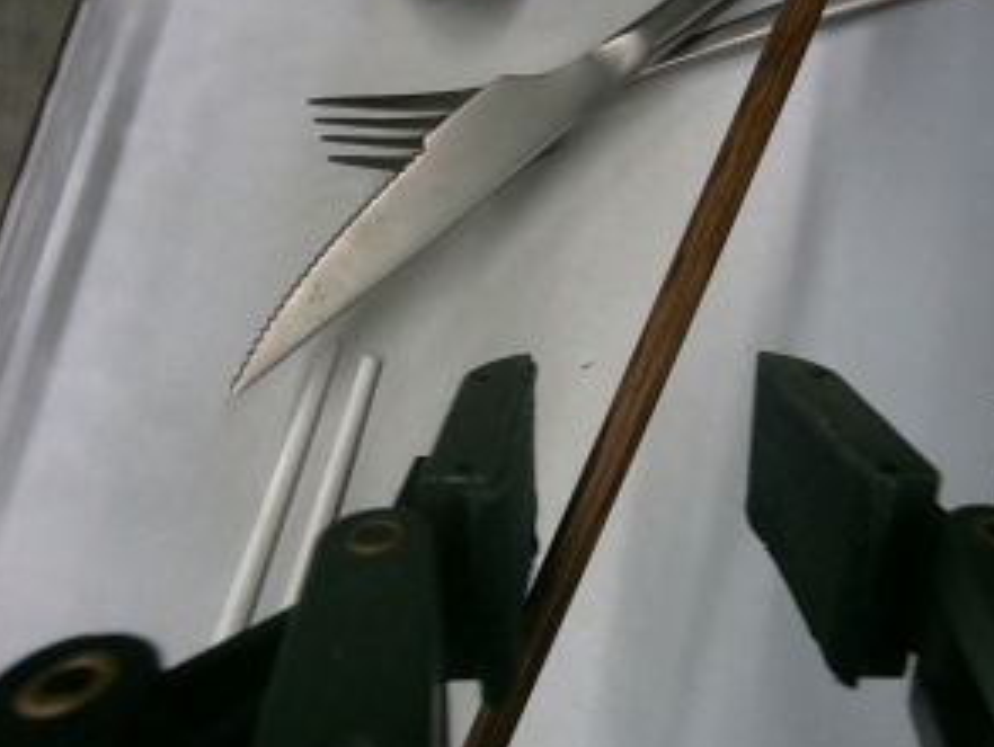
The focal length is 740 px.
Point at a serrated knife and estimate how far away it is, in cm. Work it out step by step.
Position in the image: (529, 106)
Edges: (460, 111), (510, 175)
Span in pixels = sqrt((510 - 460)^2 + (175 - 111)^2) = 81 px
Actual span ≈ 1.9 cm
Depth = focal length * actual span / span in pixels = 740 * 1.9 / 81 = 17.4 cm
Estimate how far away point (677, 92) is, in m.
0.19
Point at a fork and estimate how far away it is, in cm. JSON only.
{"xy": [387, 119], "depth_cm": 17.8}
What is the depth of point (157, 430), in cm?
18.2
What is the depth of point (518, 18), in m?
0.20
